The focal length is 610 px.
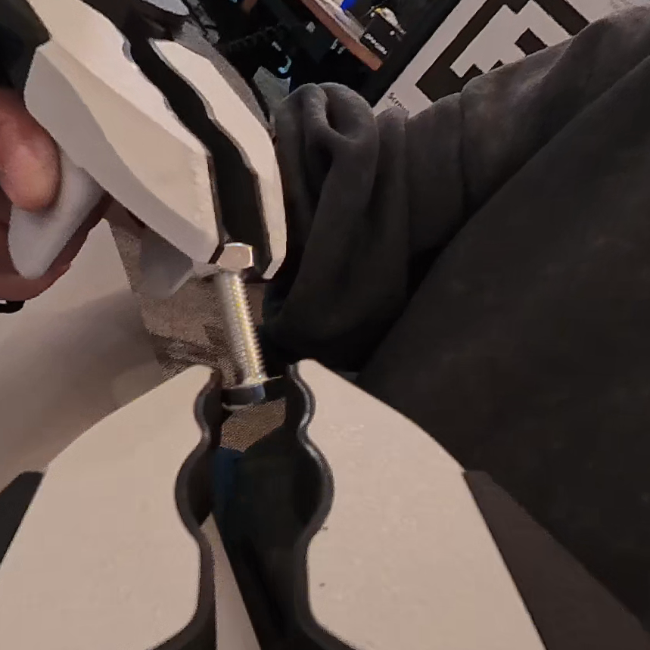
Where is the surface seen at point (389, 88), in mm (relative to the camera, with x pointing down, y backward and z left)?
(-273, -793, -68)

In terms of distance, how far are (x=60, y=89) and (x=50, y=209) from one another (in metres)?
0.028

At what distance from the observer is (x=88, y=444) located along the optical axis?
0.311 ft

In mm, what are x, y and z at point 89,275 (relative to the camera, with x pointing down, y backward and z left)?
(-34, -440, 175)

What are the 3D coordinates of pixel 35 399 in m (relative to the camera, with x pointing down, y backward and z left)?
(0.042, -0.318, 0.161)

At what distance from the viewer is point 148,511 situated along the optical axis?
8.1cm

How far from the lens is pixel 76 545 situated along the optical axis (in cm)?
7.4

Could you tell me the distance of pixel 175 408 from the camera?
10.6 cm

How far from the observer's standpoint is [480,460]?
387 millimetres

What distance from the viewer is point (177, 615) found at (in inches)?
2.59

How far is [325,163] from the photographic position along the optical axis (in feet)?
1.426

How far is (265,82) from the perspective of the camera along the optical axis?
11.950 ft

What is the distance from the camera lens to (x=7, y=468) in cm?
27.3
